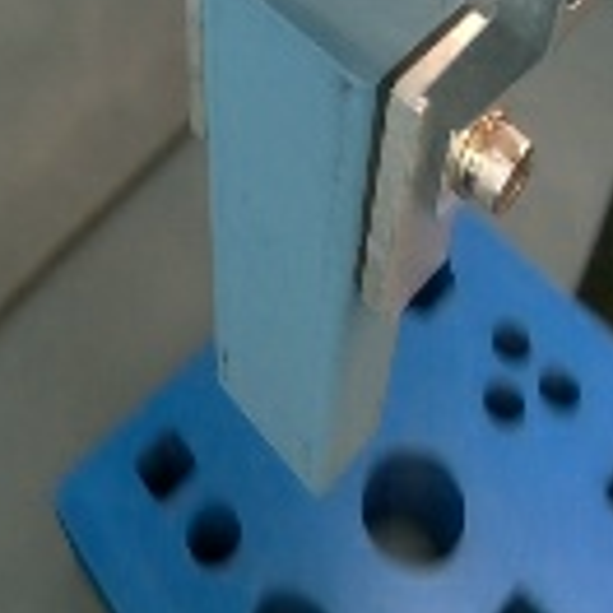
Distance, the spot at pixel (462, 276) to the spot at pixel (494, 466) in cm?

7.9

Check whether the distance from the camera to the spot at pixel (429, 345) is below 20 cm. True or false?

false

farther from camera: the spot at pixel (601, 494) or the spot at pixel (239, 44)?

spot at pixel (601, 494)

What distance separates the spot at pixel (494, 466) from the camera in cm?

31.1

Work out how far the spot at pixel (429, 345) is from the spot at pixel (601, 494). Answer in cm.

8.6

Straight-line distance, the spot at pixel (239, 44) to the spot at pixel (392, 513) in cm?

24.4

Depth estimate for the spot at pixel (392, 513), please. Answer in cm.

34.5

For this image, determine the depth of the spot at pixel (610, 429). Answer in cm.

32.1

